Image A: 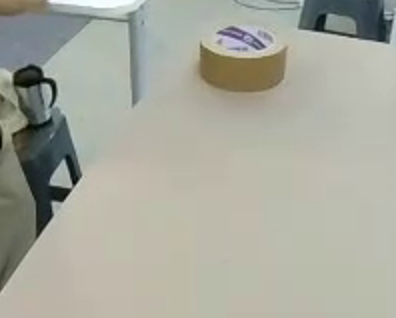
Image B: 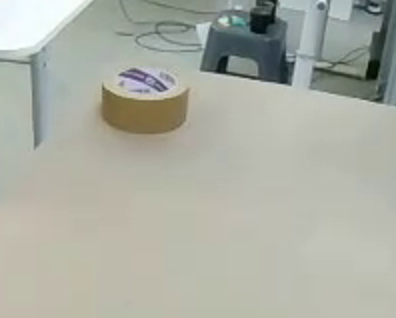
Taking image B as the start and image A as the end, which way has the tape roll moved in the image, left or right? Right.
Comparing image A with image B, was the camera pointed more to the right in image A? No.
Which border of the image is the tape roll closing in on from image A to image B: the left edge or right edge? Left edge.
